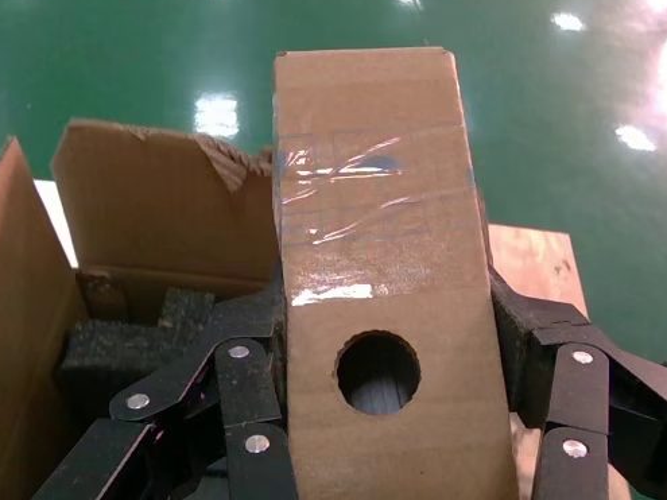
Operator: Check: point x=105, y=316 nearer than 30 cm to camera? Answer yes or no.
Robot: No
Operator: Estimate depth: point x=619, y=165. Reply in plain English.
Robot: About 197.4 cm.
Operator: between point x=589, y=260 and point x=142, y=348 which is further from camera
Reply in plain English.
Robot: Point x=589, y=260 is further away.
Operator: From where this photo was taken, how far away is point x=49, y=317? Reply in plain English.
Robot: Estimated at 42.7 cm.
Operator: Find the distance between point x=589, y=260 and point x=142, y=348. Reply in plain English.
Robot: Straight line: 157.2 cm.
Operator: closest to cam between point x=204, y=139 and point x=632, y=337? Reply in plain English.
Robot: Should be point x=204, y=139.
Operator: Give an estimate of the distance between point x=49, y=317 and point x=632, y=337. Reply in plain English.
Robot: Around 157.0 cm, point to point.
